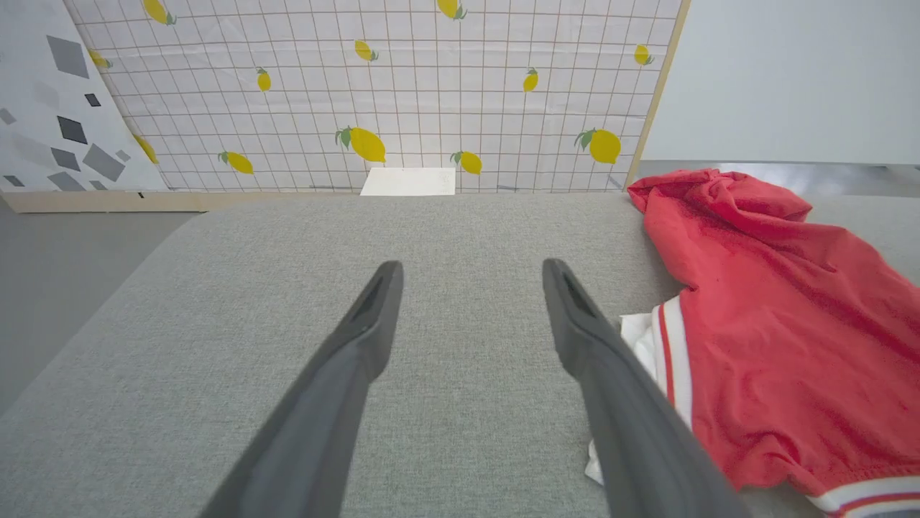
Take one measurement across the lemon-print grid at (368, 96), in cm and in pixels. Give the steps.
Real size ≈ 124.5 cm
Endpoints: (113, 96), (651, 96)
Apparent size = 651 - 113 = 538 px
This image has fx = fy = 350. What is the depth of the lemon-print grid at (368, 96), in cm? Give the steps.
Distance from the camera = focal length · real size / apparent size = 350 · 124.5 / 538 = 81.0 cm
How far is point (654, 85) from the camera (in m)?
0.78
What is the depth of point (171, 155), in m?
0.88
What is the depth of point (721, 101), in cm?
97.8
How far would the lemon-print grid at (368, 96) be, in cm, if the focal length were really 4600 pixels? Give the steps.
Distance from the camera = focal length · real size / apparent size = 4600 · 124.5 / 538 = 1064.5 cm
